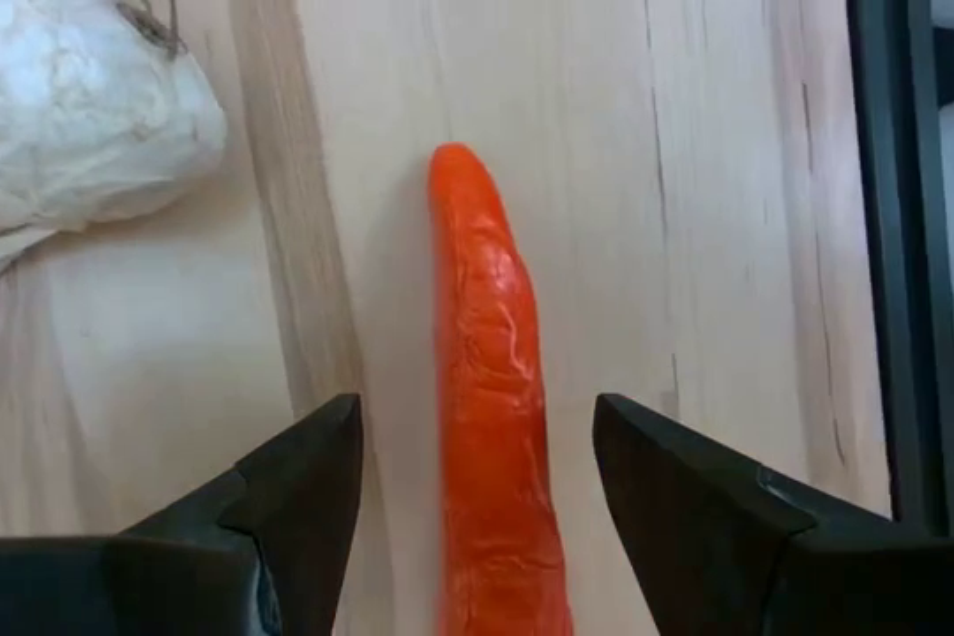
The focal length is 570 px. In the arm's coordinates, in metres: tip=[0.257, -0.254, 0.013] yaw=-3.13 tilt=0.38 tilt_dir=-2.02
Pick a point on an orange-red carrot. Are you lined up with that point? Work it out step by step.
Orange-red carrot: at (490, 407)
Spot straight below the gripper: (478, 423)
Offset right in the image: about 0.000 m
Offset up in the image: about 0.004 m
Image right, in the arm's axes = (cos(yaw), sin(yaw)) = (cos(-3.13), sin(-3.13)) = (-1.000, -0.012)
Image up, in the arm's axes = (-sin(yaw), cos(yaw)) = (0.012, -1.000)
Move = offset right * image right + offset up * image up = 0.000 * (-1.000, -0.012) + 0.004 * (0.012, -1.000) = (0.000, -0.004) m
New position = tip + move = (0.257, -0.254) + (0.000, -0.004) = (0.257, -0.258) m
Length of the move = sqrt(0.000^2 + (-0.004)^2) = 0.004 m
Lined up (within 0.02 m)? 0.004 < 0.02, so yes
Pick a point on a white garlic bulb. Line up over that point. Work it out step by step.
White garlic bulb: at (34, 124)
Spot straight below the gripper: (478, 423)
Offset right in the image: about -0.068 m
Offset up in the image: about 0.047 m
Image right, in the arm's axes = (cos(yaw), sin(yaw)) = (cos(-3.13), sin(-3.13)) = (-1.000, -0.012)
Image up, in the arm's axes = (-sin(yaw), cos(yaw)) = (0.012, -1.000)
Move = offset right * image right + offset up * image up = -0.068 * (-1.000, -0.012) + 0.047 * (0.012, -1.000) = (0.069, -0.046) m
New position = tip + move = (0.257, -0.254) + (0.069, -0.046) = (0.326, -0.300) m
Length of the move = sqrt(0.069^2 + (-0.046)^2) = 0.083 m
Lined up already (within 0.02 m)? 0.083 >= 0.02, so no
